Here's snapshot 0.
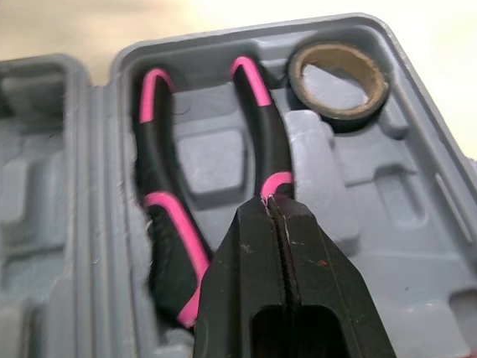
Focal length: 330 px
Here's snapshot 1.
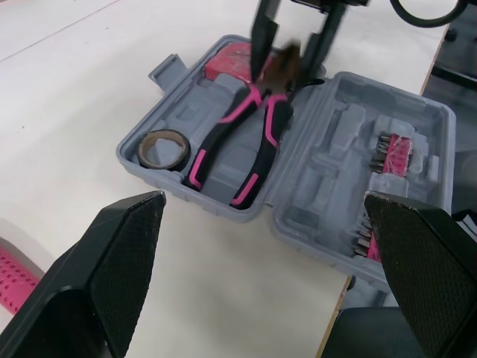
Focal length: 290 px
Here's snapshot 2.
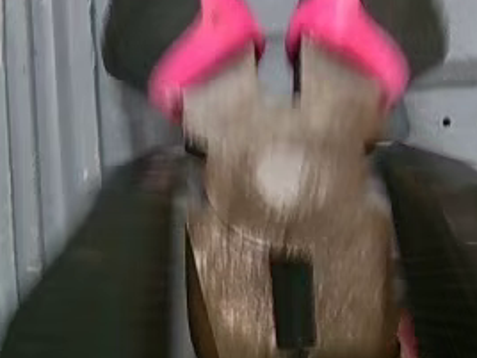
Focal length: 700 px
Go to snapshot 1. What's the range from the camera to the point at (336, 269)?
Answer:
Maybe 19.8 centimetres.
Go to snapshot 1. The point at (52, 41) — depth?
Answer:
33.4 centimetres.
